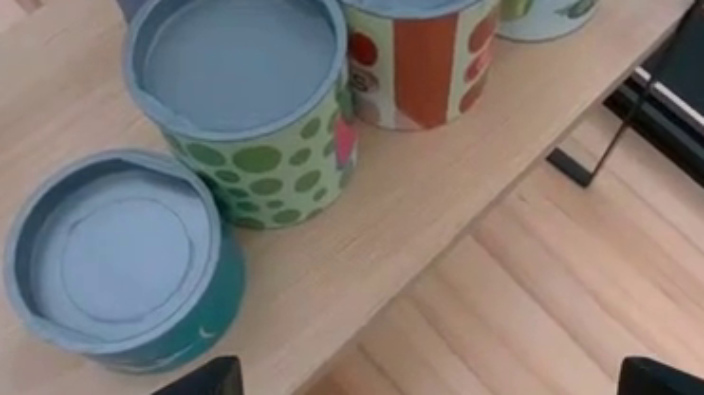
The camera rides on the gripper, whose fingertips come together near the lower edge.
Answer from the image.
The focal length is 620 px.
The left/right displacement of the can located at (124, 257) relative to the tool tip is 9 cm left.
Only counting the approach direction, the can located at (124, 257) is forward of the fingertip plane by 8 cm.
